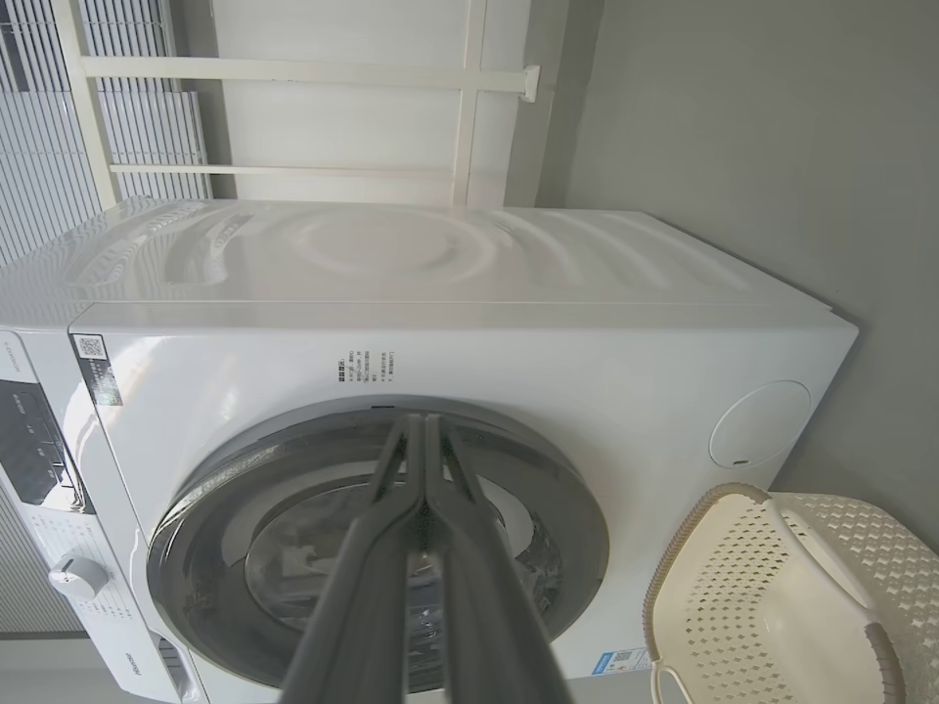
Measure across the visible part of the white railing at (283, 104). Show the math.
Real size ≈ 90.1 cm
Opposite edges: (74, 104), (475, 104)
Size in pixels = 475 - 74 = 401 px
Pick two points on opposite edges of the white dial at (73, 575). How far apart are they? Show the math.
Real size ≈ 5.3 cm
Opposite edges: (55, 566), (101, 589)
Size in pixels = sqrt((101 - 55)^2 + (589 - 566)^2) = 51 px
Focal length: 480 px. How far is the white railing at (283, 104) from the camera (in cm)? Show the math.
Depth = focal length * real size / size in pixels = 480 * 90.1 / 401 = 107.9 cm
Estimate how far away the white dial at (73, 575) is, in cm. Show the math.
Depth = focal length * real size / size in pixels = 480 * 5.3 / 51 = 49.9 cm
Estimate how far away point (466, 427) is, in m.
0.399
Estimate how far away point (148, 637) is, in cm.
60.0
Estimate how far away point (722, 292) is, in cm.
49.7
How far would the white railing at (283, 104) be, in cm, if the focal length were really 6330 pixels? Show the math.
Depth = focal length * real size / size in pixels = 6330 * 90.1 / 401 = 1422.3 cm
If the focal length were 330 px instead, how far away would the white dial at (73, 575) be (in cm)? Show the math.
Depth = focal length * real size / size in pixels = 330 * 5.3 / 51 = 34.3 cm
